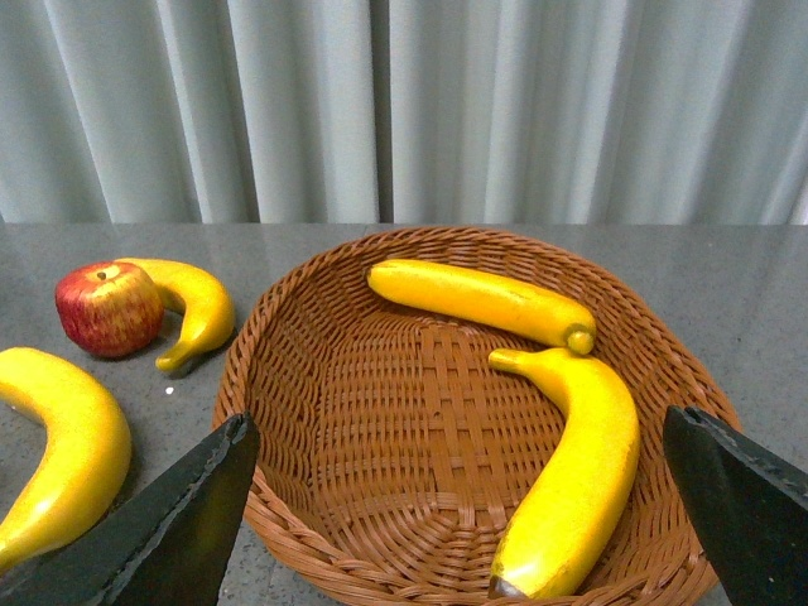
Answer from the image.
### Planning a pinch grasp on the straighter banana at column 480, row 299: how wide is it, in mm?
About 40 mm

### Estimate how far the curved banana at column 576, row 480 lies from the straighter banana at column 480, row 299 in the physical scene. (in mm)
About 174 mm

### how long is the thing, the straighter banana at column 480, row 299
(in mm)
About 176 mm

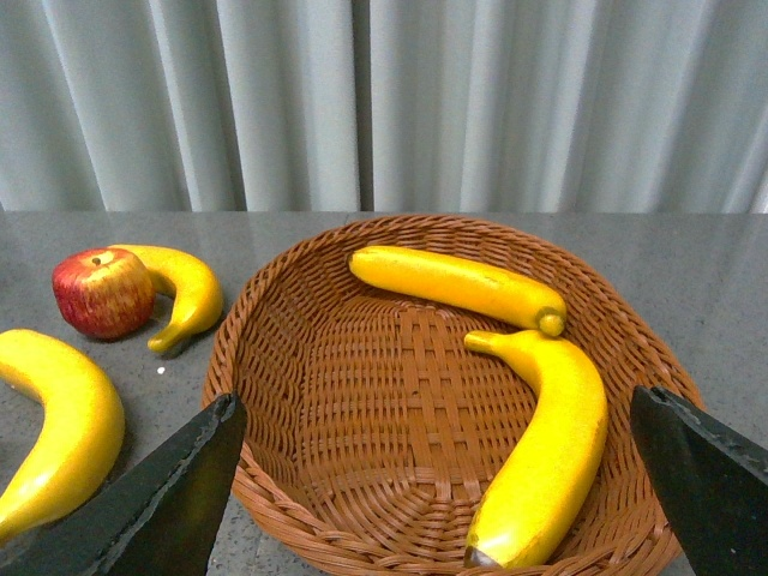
### Planning a pinch grasp on the far-wall banana at column 455, row 286: how wide is it, in mm?
About 39 mm

### Estimate how far the far-wall banana at column 455, row 286 lies from the side banana at column 547, row 449 in the physical scene. (in mm)
About 170 mm

### how long is the thing, the far-wall banana at column 455, row 286
(in mm)
About 176 mm

